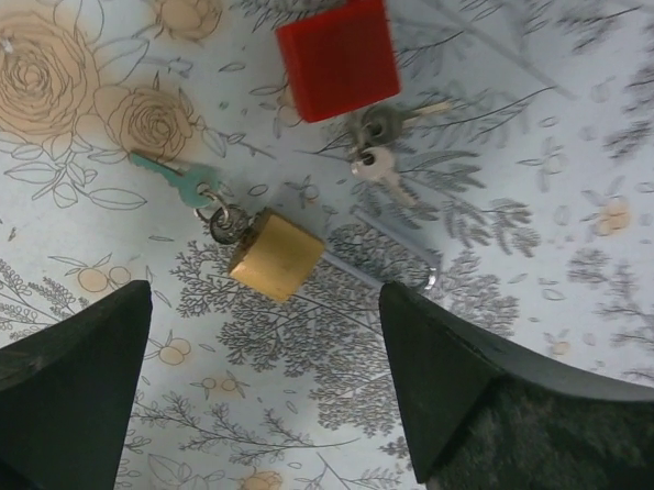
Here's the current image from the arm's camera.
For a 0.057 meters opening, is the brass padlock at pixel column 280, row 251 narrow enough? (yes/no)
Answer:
Yes
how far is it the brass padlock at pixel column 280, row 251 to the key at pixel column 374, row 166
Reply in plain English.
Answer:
The vector from the brass padlock at pixel column 280, row 251 to the key at pixel column 374, row 166 has a length of 0.047 meters.
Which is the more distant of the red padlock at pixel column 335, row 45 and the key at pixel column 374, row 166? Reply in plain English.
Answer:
For the red padlock at pixel column 335, row 45 versus the key at pixel column 374, row 166, the deeper object is the key.
